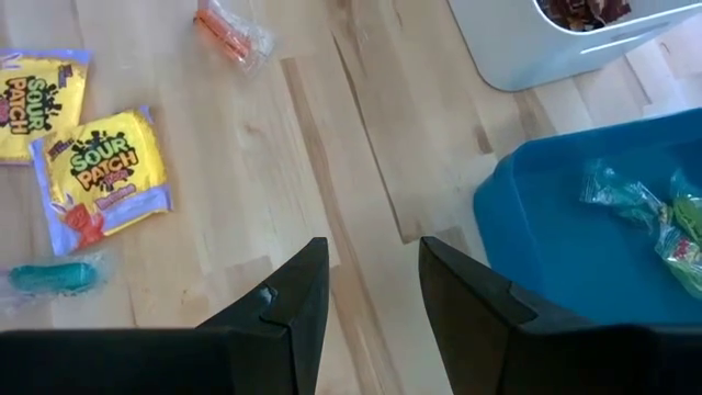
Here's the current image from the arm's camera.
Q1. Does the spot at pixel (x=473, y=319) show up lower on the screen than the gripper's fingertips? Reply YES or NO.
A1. YES.

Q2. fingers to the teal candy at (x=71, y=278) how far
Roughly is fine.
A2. My estimate: 20 centimetres.

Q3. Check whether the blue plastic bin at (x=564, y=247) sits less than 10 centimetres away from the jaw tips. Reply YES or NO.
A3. NO

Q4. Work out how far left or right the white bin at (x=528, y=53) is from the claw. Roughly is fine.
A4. Roughly 10 centimetres to the right.

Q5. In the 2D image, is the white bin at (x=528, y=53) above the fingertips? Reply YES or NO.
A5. YES.

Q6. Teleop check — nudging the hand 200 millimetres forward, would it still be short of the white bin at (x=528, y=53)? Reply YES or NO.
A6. NO

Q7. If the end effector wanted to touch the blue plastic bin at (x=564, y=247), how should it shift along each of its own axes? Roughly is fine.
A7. Shift 14 centimetres to the right, 7 centimetres down and 13 centimetres forward.

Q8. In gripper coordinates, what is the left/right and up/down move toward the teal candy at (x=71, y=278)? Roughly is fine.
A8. In the gripper's own frame, pointing the fingers straight at the teal candy at (x=71, y=278) calls for a shift of 17 centimetres to the left and 6 centimetres down.

